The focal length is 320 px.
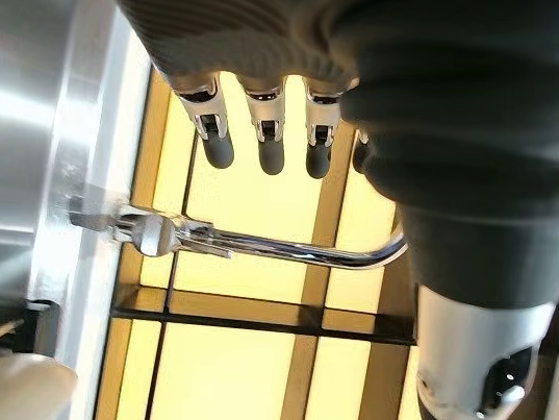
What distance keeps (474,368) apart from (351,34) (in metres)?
0.079

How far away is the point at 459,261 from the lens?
6.8cm

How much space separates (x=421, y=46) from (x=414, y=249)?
0.142 feet

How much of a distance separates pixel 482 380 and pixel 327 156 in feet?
0.521

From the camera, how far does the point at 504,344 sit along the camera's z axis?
2.77 inches

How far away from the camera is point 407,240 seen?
0.079m

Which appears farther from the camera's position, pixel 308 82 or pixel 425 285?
pixel 308 82

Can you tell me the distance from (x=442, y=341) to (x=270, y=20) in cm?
8.5

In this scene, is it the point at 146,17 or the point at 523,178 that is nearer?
the point at 523,178

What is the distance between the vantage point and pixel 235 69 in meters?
0.100

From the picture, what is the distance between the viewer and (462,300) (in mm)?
72

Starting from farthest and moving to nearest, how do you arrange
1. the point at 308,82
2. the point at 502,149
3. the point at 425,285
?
the point at 308,82 → the point at 425,285 → the point at 502,149

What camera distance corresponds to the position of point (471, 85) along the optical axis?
5.5cm

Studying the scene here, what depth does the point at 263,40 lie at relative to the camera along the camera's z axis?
84 millimetres

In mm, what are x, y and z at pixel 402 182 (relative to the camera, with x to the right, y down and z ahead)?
(26, -6, 68)

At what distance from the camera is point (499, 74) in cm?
5.2

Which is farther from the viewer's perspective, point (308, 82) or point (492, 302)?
point (308, 82)

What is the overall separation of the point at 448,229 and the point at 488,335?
28 mm

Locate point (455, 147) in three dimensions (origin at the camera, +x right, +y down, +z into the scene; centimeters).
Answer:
(3.3, -1.1, 6.0)

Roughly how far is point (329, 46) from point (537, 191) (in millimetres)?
49

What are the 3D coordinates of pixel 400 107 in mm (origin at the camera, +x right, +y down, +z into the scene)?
(23, -19, 62)

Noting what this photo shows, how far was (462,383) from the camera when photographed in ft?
0.254

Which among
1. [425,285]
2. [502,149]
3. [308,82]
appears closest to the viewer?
[502,149]
